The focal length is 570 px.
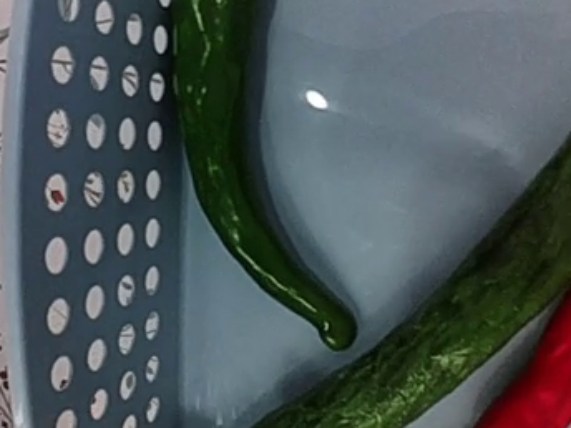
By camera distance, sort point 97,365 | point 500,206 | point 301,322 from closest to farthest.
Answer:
point 97,365 → point 500,206 → point 301,322

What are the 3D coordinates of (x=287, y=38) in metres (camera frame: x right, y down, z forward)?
(0.001, -0.057, 0.178)

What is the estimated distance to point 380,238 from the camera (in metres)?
0.176

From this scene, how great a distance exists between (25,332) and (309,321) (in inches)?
3.49

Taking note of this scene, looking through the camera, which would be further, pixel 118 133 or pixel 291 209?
pixel 291 209

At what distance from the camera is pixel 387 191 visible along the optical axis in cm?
17.4

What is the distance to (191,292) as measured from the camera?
194 millimetres

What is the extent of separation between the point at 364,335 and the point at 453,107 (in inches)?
3.07

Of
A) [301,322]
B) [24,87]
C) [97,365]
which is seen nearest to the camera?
[24,87]

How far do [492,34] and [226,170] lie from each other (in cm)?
9.2

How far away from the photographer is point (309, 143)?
180 mm

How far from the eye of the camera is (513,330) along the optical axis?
143 millimetres

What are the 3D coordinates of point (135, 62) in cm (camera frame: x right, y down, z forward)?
(-4.2, -4.2, 15.1)

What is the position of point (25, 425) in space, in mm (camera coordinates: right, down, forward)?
(-61, 51, 118)

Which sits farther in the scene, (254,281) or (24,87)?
(254,281)

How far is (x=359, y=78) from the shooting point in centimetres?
17.3

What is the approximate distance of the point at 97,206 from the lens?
0.141m

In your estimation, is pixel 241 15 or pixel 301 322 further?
pixel 301 322

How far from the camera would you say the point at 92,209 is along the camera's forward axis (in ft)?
0.457

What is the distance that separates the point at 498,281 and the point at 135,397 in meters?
0.112

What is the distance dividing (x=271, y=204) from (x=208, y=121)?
37mm

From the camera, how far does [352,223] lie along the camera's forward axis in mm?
178

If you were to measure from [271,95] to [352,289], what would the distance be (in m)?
0.068
